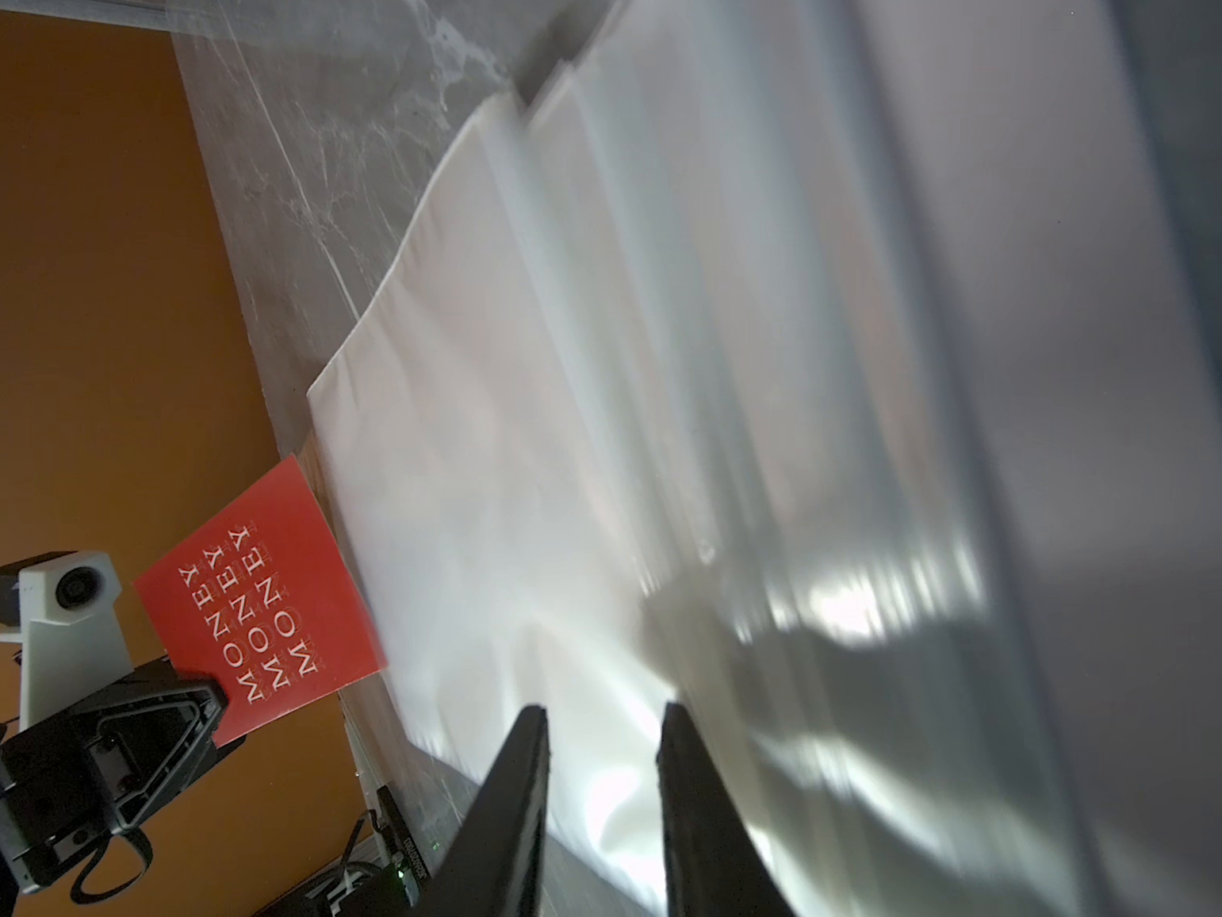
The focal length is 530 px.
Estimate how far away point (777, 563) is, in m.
0.079
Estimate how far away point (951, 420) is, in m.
0.061
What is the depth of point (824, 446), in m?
0.072
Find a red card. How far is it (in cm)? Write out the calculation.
Pixel: (250, 597)
Endpoints: (213, 518), (303, 705)
Size in the image = sqrt((303 - 213)^2 + (705 - 518)^2) = 208 px
True size: about 9.6 cm
Depth = focal length * true size / size in the image = 530 * 9.6 / 208 = 24.5 cm
